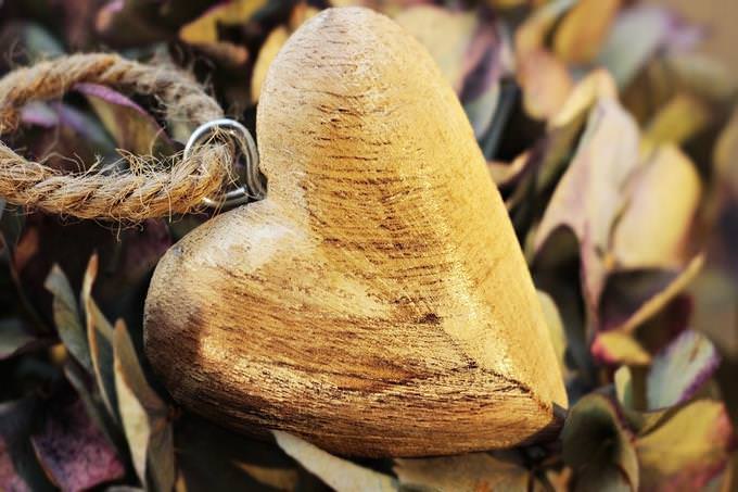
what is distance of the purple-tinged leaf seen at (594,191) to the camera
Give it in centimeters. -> About 19.0 centimetres.
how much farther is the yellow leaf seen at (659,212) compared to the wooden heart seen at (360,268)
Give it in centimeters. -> About 5.7 centimetres.
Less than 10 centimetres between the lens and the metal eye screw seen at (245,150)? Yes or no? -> No.
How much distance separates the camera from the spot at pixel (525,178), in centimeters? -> About 18.7 centimetres.
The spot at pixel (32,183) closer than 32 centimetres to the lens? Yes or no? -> Yes.
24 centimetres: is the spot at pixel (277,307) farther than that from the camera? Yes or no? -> No.
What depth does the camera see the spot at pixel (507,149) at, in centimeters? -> About 20.0 centimetres.
